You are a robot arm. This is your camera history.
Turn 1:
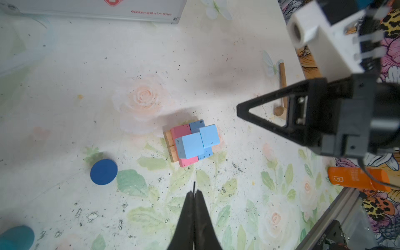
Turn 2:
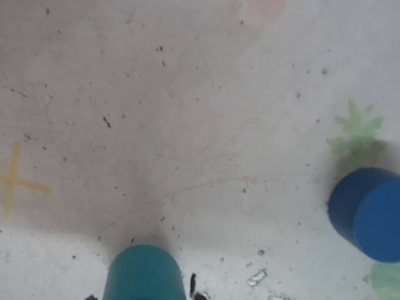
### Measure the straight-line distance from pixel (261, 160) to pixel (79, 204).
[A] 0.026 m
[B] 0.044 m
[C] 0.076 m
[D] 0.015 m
[C]

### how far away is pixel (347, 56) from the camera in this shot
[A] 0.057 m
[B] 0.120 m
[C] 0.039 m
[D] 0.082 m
[B]

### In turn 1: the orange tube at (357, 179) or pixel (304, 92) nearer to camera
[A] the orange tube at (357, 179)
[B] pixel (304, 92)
[B]

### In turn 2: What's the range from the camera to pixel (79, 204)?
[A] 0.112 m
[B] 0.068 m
[A]

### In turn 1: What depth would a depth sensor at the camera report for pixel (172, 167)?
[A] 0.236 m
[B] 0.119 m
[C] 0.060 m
[A]

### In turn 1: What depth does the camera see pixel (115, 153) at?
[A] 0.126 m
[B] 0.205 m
[B]

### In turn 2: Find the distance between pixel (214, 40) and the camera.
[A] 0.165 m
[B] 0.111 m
[B]

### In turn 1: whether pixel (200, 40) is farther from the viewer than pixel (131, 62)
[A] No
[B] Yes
[B]

